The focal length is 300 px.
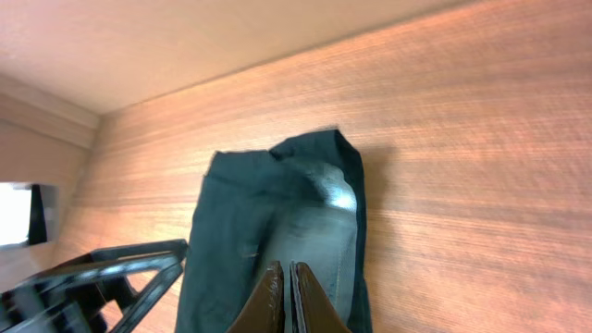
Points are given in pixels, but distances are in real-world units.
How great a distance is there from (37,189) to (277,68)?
1.142ft

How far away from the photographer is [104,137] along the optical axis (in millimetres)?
830

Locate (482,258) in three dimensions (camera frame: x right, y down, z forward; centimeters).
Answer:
(15.7, 7.7, 24.7)

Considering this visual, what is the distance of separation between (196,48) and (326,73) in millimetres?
225

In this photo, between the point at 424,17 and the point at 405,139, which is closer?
the point at 405,139

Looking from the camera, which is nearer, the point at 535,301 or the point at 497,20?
the point at 535,301

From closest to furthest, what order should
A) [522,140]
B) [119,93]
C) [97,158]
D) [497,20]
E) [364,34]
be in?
1. [522,140]
2. [497,20]
3. [364,34]
4. [119,93]
5. [97,158]

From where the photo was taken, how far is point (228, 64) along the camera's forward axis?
520 millimetres

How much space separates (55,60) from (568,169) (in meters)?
0.82

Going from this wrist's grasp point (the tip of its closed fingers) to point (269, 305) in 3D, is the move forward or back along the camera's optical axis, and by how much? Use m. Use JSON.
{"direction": "back", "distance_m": 0.031}

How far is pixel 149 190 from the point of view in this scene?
0.59m

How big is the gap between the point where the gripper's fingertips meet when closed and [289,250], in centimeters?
23.8

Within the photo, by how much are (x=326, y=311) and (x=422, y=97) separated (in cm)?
30.8

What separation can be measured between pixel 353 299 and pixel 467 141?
0.596ft

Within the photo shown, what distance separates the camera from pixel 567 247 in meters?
0.22

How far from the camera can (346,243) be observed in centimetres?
29.2

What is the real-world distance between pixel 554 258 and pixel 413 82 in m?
0.20

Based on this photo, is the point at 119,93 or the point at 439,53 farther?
the point at 119,93

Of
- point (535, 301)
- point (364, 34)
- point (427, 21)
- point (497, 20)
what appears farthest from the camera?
point (364, 34)

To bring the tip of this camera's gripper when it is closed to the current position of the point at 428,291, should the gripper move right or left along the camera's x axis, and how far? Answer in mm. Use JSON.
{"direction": "right", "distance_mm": 119}

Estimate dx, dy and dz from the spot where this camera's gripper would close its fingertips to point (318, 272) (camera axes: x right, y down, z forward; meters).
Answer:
(0.025, 0.071, 0.201)

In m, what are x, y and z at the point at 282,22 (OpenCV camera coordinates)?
(-0.014, -0.190, 0.398)

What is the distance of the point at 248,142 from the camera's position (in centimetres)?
46.2

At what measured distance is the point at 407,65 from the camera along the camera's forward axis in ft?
1.12

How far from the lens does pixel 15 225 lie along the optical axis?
21.0 cm

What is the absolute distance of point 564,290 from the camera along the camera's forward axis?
0.700 feet

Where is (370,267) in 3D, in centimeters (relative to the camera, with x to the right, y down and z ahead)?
(7.7, 10.2, 29.7)
